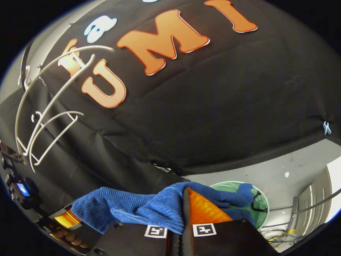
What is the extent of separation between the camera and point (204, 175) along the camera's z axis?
46.53 inches

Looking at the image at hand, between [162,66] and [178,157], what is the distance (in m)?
0.815

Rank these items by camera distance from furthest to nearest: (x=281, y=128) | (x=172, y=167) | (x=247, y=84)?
1. (x=172, y=167)
2. (x=281, y=128)
3. (x=247, y=84)

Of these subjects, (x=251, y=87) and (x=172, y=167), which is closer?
(x=251, y=87)

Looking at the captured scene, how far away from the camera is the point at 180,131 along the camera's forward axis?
2.827 feet

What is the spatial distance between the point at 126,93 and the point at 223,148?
82.6 centimetres

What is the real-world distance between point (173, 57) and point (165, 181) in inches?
40.54

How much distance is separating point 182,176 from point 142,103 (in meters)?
0.955

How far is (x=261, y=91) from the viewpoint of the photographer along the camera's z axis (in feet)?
1.880

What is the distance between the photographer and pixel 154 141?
959mm

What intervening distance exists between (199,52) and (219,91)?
266mm

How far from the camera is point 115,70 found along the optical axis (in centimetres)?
60.0

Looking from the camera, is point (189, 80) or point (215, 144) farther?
point (215, 144)

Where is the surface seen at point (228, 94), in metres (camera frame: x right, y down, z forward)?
(0.321, -0.217, 0.637)

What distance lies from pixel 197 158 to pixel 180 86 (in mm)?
696

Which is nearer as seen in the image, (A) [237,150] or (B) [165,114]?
(B) [165,114]

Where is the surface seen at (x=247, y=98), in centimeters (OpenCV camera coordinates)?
(44.6, -20.1, 62.9)

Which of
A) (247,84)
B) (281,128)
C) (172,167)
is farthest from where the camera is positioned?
(172,167)

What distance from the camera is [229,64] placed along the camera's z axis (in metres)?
0.523

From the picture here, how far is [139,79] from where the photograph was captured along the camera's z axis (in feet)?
2.097

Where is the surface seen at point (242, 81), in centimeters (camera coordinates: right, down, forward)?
(38.1, -29.2, 57.0)

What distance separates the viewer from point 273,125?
700mm

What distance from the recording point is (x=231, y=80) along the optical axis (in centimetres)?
57.9
